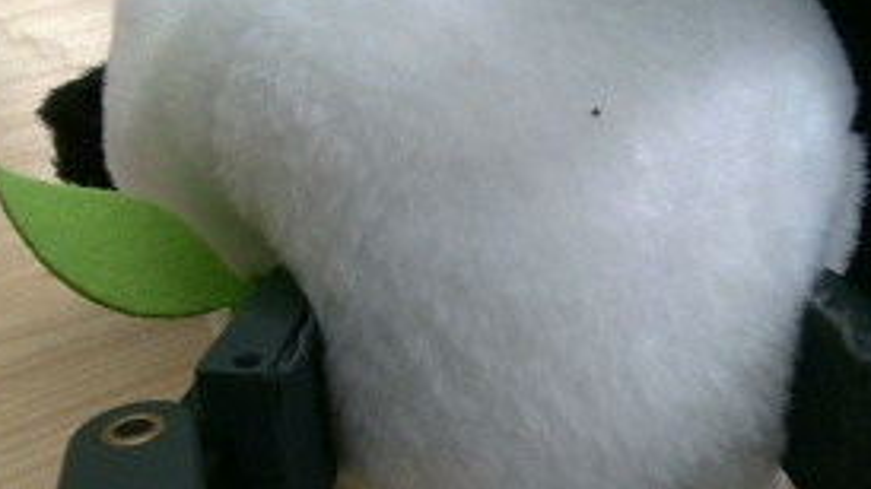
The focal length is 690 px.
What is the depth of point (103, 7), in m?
0.23
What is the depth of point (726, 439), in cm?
7.9
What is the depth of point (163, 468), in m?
0.06
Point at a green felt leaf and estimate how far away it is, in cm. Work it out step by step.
Position in the image: (109, 246)
Opposite edges: (96, 301), (130, 199)
Size in pixels = √((130 − 96)² + (301 − 199)²) = 108 px
Physical size ≈ 1.9 cm
Distance = focal length × physical size / size in pixels = 690 × 1.9 / 108 = 12.1 cm
